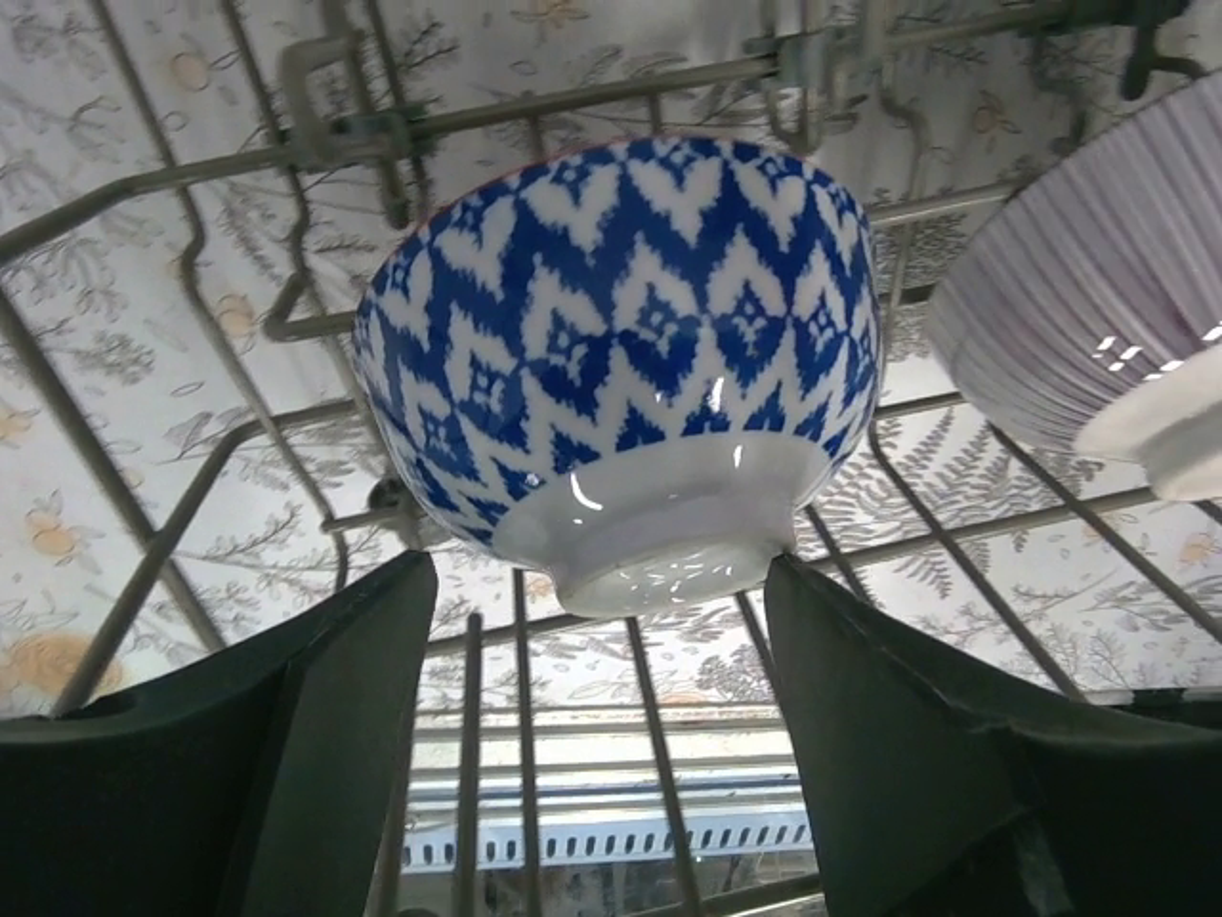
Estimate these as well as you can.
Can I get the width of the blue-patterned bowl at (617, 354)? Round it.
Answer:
10 cm.
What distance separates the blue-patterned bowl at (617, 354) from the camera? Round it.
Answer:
12 cm.
